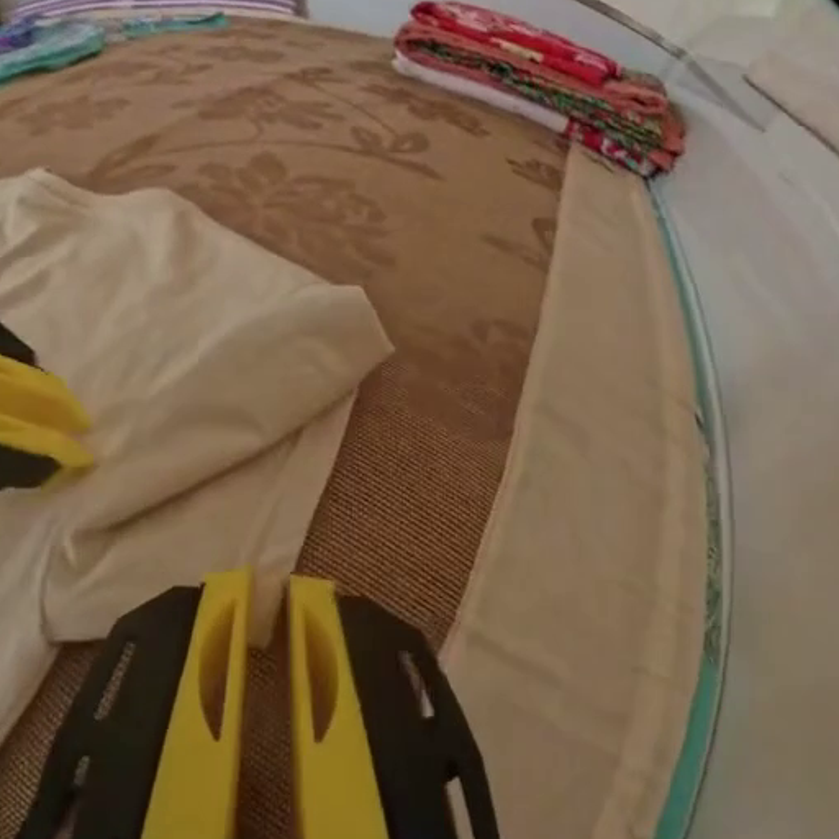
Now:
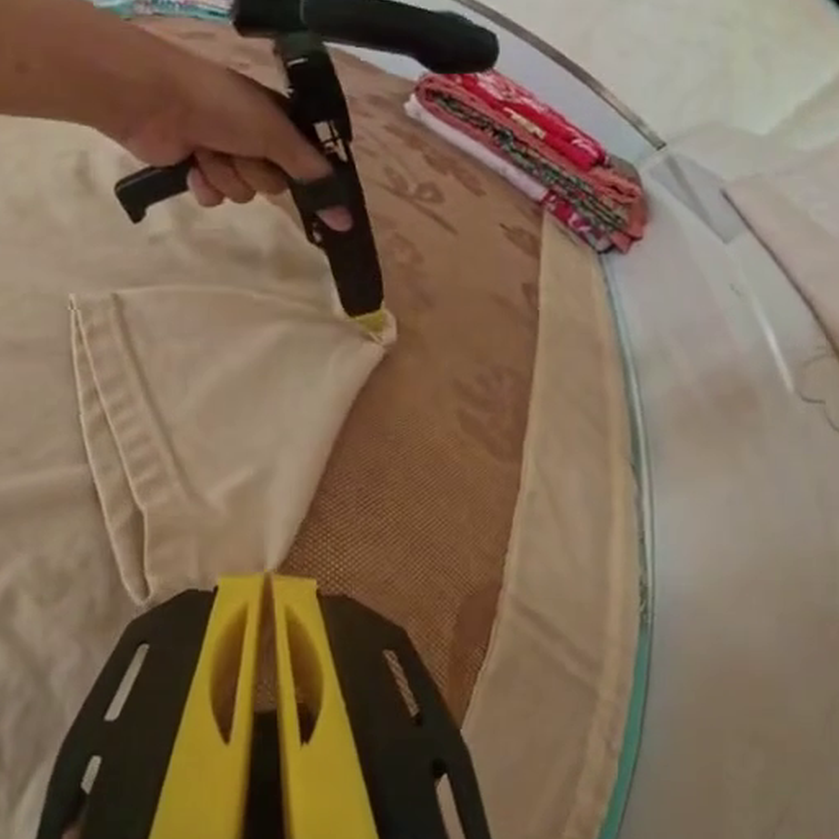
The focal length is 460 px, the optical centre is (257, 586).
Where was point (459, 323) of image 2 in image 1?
[428, 278]
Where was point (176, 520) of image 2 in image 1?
[23, 577]
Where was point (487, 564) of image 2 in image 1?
[434, 586]
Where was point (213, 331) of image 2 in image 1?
[93, 364]
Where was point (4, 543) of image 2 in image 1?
out of view
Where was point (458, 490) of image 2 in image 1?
[395, 491]
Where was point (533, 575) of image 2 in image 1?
[517, 594]
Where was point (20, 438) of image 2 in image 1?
out of view
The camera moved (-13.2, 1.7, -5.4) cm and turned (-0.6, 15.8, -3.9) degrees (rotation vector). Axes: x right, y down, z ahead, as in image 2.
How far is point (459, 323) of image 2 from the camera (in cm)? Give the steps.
In image 1: (428, 278)
Lens distortion: too large to triangulate
Depth by eye ≈ 37.8 cm
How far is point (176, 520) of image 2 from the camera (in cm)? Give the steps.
In image 1: (23, 577)
Lens distortion: too large to triangulate
Depth by eye ≈ 23.2 cm
